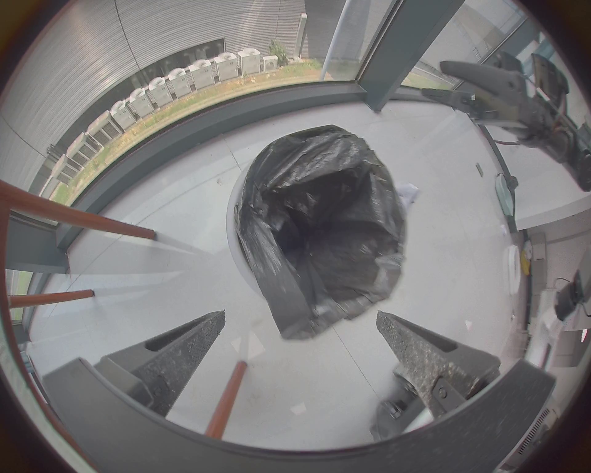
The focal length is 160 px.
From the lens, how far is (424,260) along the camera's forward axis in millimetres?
478

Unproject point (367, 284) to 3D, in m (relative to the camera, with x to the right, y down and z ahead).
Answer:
(0.085, 0.055, 0.174)

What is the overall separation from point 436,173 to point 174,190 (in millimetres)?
1047

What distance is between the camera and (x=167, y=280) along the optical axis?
337 millimetres

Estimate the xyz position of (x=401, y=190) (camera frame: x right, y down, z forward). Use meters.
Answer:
(0.325, -0.141, 0.425)

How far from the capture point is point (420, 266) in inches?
18.53

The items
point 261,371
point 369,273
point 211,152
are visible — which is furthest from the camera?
point 211,152

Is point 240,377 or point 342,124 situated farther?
point 342,124

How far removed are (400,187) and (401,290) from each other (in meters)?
0.327

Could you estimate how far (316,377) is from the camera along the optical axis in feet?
1.177

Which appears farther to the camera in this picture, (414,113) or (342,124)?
(414,113)

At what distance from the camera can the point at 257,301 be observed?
37.1 centimetres

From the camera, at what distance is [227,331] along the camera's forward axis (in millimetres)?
346

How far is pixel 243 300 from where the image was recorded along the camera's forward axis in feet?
1.198

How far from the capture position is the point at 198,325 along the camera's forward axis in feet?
0.227

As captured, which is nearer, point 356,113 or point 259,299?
point 259,299

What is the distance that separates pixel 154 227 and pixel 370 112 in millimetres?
921

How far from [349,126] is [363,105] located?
0.212 m

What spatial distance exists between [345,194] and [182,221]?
397 millimetres

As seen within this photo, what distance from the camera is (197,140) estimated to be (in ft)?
1.278

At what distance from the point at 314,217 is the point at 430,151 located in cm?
82.1

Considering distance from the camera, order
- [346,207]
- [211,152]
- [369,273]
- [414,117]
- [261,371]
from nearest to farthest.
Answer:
[369,273], [346,207], [261,371], [211,152], [414,117]

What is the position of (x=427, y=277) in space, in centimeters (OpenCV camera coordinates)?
(48.3, 15.0, 47.0)
